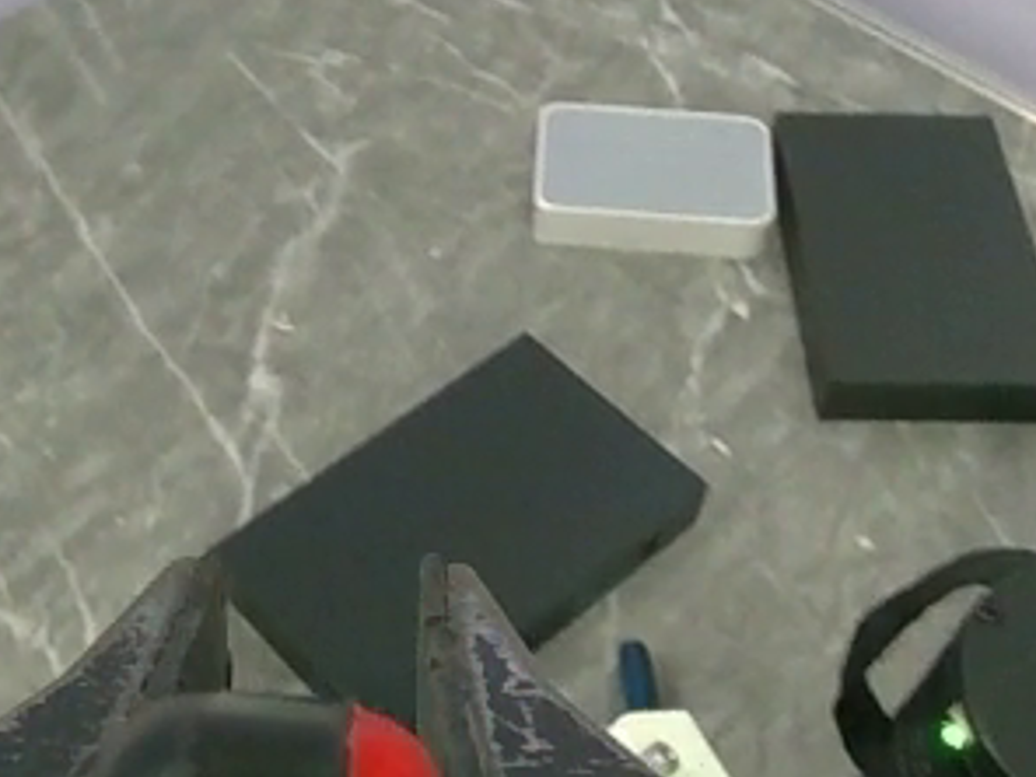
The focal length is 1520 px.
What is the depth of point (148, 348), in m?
0.636
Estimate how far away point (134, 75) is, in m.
0.743
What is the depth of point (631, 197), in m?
0.661
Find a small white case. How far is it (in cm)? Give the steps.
Location: (659, 173)
Endpoints: (537, 171), (771, 189)
Apparent size = sqrt((771 - 537)^2 + (189 - 171)^2) = 235 px
Actual size ≈ 10.3 cm
Depth = focal length * actual size / apparent size = 1520 * 10.3 / 235 = 66.6 cm
